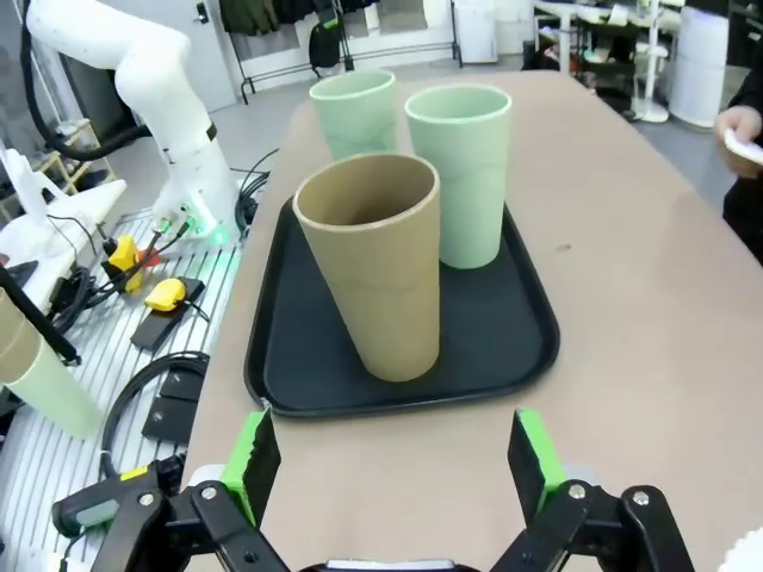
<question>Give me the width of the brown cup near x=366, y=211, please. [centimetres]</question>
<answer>7.2 cm.</answer>
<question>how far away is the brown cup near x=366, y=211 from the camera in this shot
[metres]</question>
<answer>0.294 m.</answer>
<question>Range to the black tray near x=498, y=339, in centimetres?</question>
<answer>34.6 cm.</answer>
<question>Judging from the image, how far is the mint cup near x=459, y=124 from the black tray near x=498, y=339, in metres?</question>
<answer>0.172 m.</answer>
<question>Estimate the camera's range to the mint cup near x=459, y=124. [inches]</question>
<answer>11.5 in.</answer>
